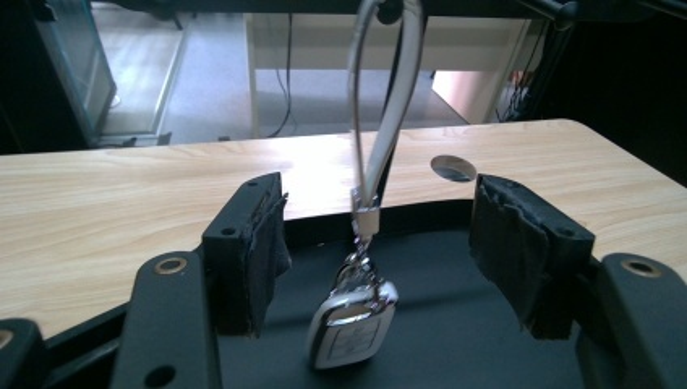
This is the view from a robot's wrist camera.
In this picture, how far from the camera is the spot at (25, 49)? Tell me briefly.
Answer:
The estimated depth of the spot at (25, 49) from the camera is 99.3 cm.
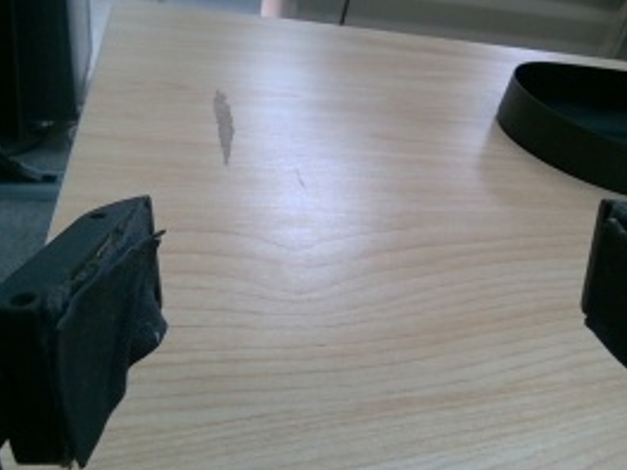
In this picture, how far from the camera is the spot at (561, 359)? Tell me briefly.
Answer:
The estimated depth of the spot at (561, 359) from the camera is 18.3 cm.
